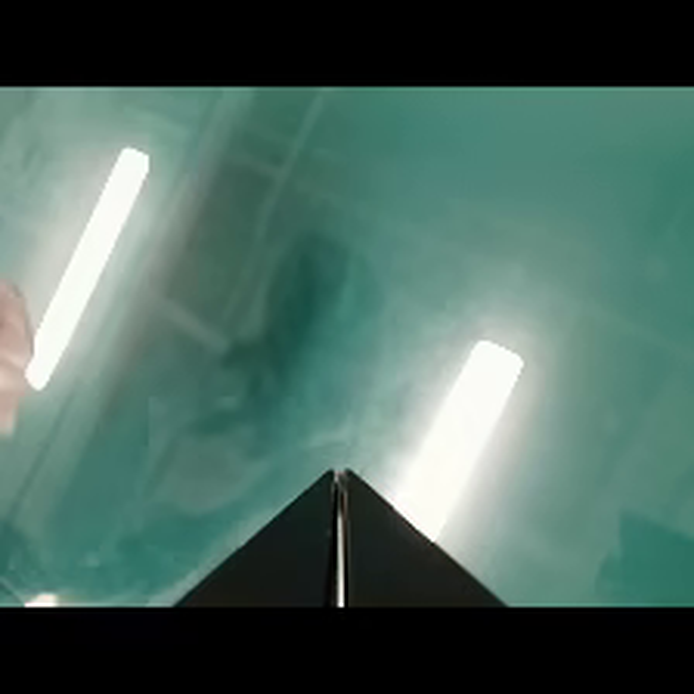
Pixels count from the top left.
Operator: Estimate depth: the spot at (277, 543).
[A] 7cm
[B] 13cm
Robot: [B]
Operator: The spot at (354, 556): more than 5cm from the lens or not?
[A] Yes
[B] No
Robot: [A]
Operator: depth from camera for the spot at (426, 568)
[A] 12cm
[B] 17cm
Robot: [A]
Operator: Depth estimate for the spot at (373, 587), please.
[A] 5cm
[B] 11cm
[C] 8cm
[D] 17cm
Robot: [B]
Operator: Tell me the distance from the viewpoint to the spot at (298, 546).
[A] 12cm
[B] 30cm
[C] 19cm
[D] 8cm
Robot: [A]
